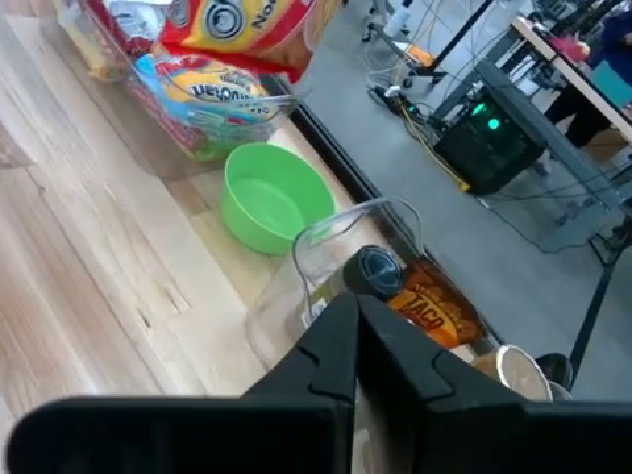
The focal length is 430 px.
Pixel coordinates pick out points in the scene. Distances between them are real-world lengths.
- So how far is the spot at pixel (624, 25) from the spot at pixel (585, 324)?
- 1.80 m.
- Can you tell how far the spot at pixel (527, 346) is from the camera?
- 2.19 m.
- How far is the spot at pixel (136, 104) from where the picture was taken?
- 0.44 m.
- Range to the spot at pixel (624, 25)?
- 2.46 m.
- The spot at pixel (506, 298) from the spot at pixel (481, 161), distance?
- 0.97 m.
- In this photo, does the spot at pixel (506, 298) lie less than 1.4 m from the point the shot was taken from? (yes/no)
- No.
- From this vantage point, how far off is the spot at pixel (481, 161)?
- 2.84 m.
